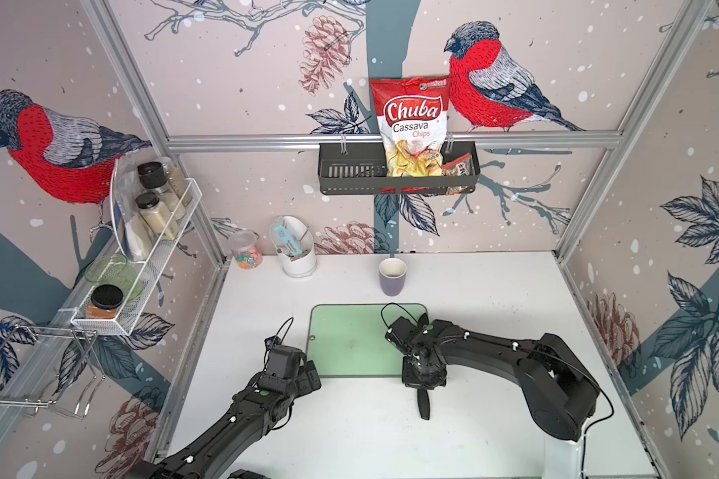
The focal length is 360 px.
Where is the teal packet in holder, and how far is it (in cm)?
(292, 244), 106.1 cm
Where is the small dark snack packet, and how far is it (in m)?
(464, 166), 0.876 m
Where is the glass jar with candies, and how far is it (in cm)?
(246, 247), 114.8 cm
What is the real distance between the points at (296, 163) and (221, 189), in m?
0.25
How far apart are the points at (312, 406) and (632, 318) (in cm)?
86.2
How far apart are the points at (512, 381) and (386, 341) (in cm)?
47.9
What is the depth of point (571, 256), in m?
1.24
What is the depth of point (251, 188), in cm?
108.5
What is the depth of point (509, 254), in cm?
126.3
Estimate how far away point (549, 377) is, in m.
0.50
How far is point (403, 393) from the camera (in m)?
0.91
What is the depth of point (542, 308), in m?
1.08
